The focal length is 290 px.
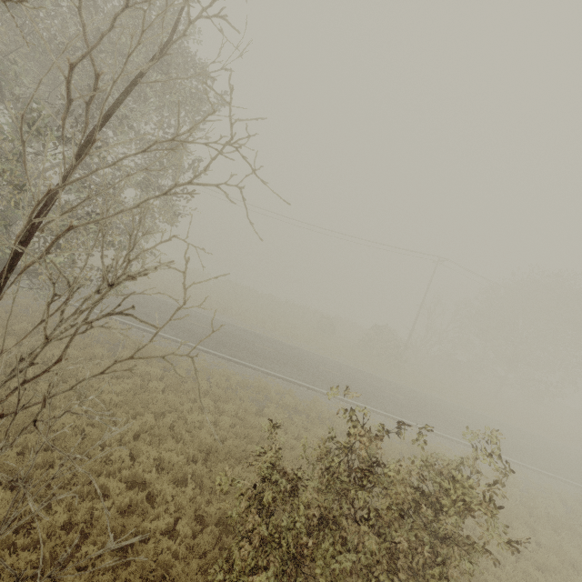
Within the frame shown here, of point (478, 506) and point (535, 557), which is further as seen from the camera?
point (535, 557)

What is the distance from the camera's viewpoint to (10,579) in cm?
505

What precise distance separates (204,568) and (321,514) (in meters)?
2.78

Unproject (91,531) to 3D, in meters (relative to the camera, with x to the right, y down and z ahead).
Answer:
(-4.34, 5.23, 6.32)

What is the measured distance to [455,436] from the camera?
696 inches

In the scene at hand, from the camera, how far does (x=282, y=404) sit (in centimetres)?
1419

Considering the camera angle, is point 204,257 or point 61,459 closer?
point 61,459

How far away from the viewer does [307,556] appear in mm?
6145

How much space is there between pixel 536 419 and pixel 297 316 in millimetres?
26379

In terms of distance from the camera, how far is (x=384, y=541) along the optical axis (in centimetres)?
571

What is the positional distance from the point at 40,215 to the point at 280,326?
88.1ft

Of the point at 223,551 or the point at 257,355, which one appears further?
the point at 257,355

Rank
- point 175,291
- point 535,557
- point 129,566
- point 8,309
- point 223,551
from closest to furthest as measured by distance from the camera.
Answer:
1. point 129,566
2. point 223,551
3. point 535,557
4. point 8,309
5. point 175,291

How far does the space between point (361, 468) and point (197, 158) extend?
10.8 meters

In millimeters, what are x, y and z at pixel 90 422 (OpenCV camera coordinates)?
(-6239, 4089, 9055)

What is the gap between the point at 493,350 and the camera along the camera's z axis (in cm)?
2994

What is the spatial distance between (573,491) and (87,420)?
80.1ft

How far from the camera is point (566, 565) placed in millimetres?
9852

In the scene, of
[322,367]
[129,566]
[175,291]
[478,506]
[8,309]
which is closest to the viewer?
[478,506]

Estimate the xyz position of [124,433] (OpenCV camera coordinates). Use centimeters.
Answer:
(-524, 447, 914)
